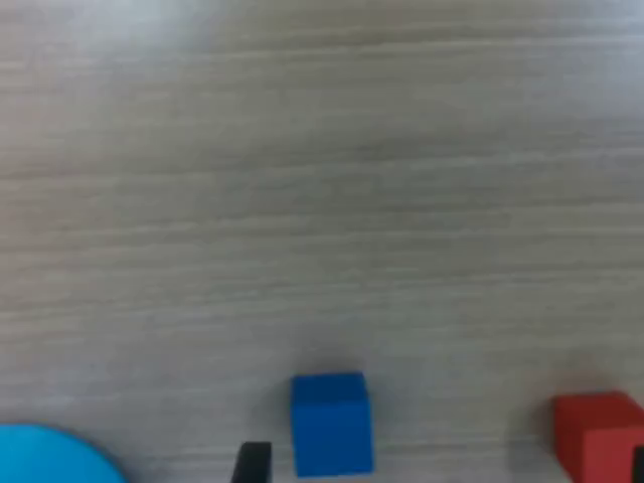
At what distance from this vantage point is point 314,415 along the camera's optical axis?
19.6 cm

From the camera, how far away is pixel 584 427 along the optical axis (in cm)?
20.1

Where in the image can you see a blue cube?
(331, 424)

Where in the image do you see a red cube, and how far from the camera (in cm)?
[596,436], 19.8 cm

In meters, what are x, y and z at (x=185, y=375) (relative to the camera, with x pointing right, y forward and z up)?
(-0.048, 0.219, -0.047)

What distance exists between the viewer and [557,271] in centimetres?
21.2

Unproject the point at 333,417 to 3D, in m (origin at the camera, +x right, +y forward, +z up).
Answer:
(0.004, 0.196, -0.055)

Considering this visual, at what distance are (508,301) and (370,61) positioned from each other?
94 millimetres

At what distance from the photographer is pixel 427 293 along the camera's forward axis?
0.214 m

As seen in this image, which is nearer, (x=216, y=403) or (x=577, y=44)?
(x=577, y=44)

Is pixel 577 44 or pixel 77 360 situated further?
pixel 77 360

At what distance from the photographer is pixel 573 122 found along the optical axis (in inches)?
7.93

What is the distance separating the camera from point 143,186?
0.204 metres

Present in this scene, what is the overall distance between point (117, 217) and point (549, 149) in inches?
5.70

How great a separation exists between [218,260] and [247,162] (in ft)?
0.114

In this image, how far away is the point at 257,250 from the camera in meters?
0.209

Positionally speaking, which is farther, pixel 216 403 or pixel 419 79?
pixel 216 403

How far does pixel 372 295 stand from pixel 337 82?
7.3cm

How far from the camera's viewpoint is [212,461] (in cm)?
22.7
